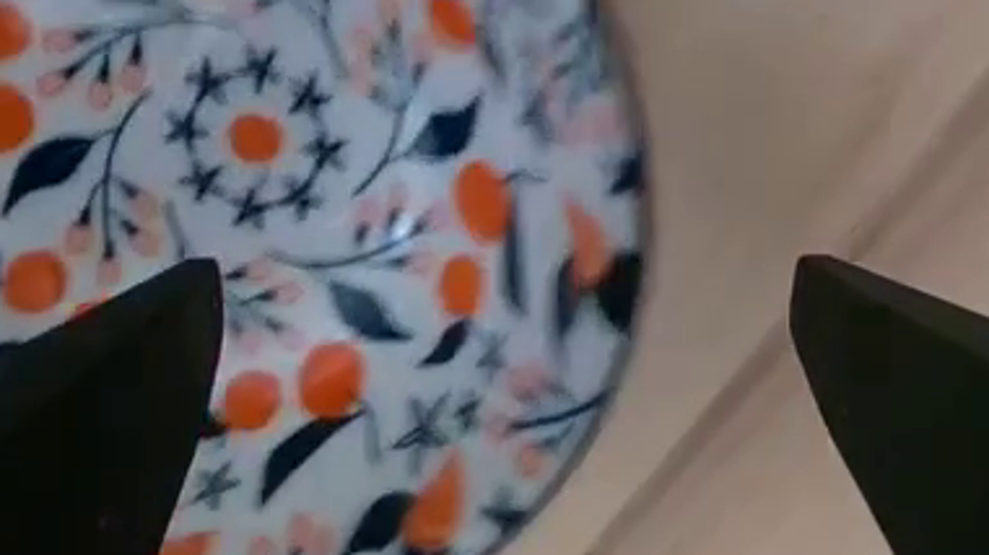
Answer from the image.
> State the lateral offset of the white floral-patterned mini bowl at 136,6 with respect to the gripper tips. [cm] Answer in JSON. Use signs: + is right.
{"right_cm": -6.0}
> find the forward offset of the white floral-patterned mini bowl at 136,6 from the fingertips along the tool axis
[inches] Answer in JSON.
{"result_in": 1.6}
